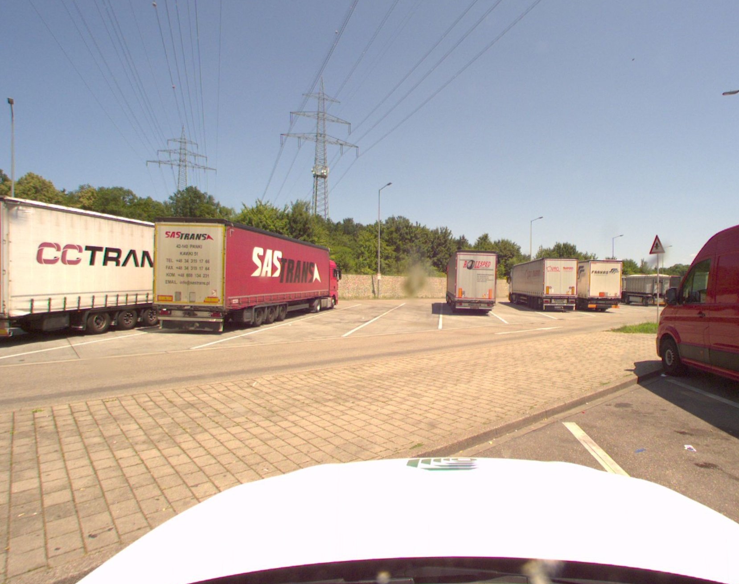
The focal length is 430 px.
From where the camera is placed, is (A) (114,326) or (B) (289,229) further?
(B) (289,229)

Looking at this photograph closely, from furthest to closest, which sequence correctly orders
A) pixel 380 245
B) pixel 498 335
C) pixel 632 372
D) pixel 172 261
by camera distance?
pixel 380 245, pixel 172 261, pixel 498 335, pixel 632 372

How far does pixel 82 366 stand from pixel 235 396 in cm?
604

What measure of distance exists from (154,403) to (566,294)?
97.3 feet

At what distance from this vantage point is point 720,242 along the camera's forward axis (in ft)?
19.1

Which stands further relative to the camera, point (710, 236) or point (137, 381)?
point (137, 381)

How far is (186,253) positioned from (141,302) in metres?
3.39

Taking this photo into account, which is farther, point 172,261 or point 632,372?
point 172,261

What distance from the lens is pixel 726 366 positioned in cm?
551

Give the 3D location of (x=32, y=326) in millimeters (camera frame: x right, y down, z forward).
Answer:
(-10952, 1120, 16346)

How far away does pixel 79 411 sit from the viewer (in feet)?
18.7

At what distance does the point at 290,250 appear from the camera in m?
22.2

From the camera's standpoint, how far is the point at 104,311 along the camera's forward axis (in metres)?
16.6

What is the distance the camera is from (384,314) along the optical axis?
26.7m

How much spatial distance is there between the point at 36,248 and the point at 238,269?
5.38m

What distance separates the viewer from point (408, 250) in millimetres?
56461

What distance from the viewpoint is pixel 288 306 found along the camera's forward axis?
73.3ft

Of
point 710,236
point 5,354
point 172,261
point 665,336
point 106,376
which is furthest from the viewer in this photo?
point 172,261

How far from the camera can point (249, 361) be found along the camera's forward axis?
10.4m

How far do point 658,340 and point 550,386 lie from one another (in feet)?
10.8

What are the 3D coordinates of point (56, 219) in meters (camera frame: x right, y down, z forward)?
(-9.08, -2.14, 14.52)

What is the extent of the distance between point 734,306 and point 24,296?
1678 cm

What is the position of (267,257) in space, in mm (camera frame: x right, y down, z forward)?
(-4188, -1470, 19509)
